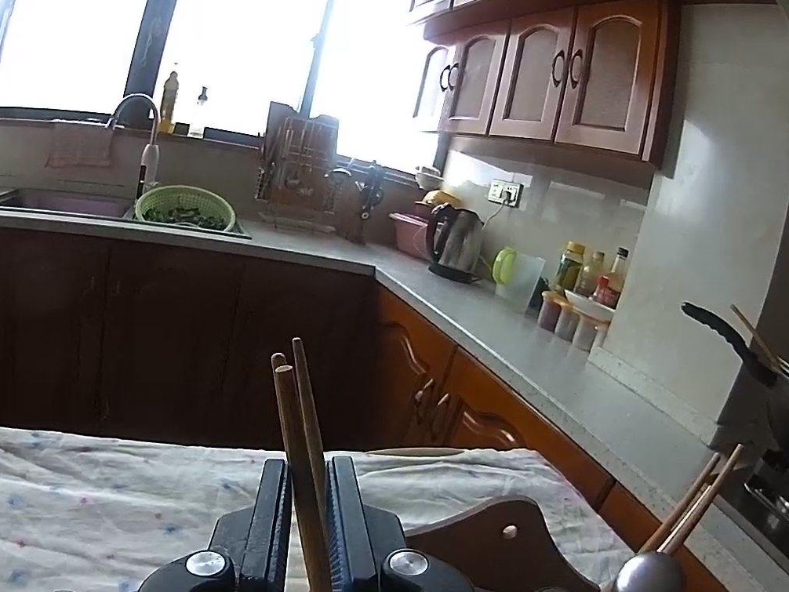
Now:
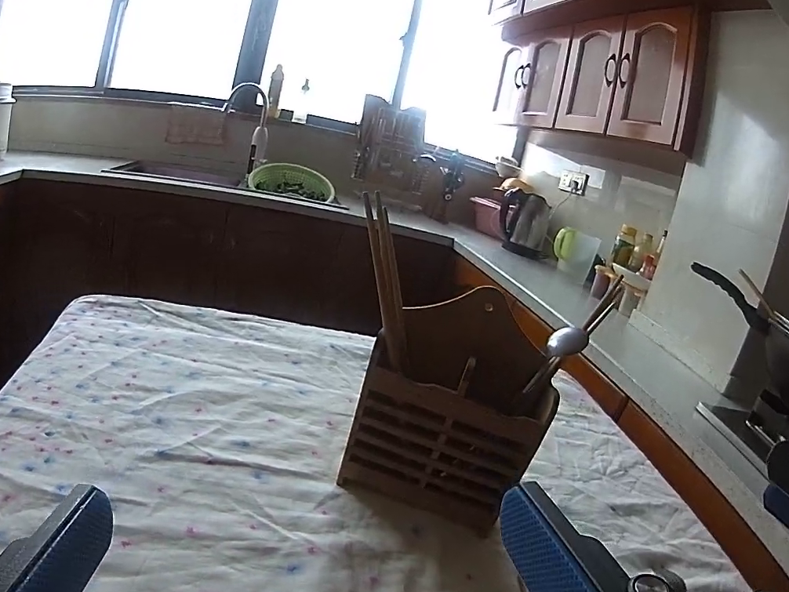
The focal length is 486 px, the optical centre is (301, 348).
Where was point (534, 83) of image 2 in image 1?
[463, 85]
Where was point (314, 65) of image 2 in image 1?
[215, 71]
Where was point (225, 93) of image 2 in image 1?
[112, 107]
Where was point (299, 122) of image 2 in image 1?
[196, 137]
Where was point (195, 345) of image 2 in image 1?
[25, 510]
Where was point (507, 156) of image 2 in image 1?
[428, 165]
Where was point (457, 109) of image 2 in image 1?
[374, 117]
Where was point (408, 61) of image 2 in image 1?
[319, 64]
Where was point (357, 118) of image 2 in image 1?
[260, 130]
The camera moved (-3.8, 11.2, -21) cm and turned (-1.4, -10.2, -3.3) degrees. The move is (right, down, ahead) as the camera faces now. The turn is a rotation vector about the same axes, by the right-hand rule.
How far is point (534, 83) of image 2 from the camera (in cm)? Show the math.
Same point in image 1: (463, 85)
Lens distortion: too large to triangulate
Estimated depth ≈ 146.6 cm
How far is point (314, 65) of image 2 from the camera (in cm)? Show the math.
Same point in image 1: (215, 71)
Lens distortion: too large to triangulate
Estimated depth ≈ 187.3 cm
